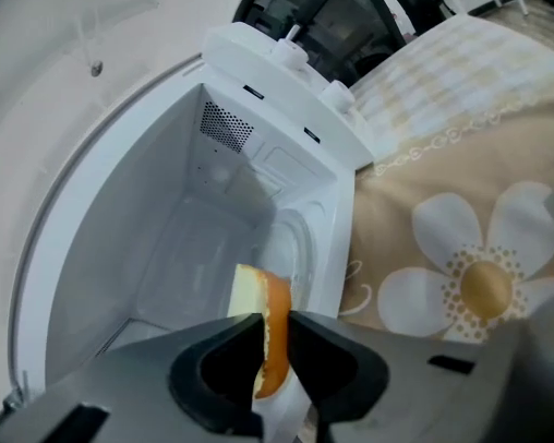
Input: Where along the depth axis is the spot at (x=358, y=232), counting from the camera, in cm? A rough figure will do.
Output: 19 cm
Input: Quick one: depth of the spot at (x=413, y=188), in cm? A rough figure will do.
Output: 15 cm
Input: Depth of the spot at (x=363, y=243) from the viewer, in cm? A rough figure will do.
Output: 18 cm
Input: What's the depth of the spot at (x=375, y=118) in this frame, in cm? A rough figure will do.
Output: 25 cm
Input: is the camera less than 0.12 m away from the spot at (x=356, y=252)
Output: No
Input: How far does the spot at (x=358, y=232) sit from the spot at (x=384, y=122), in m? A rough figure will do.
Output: 0.20 m
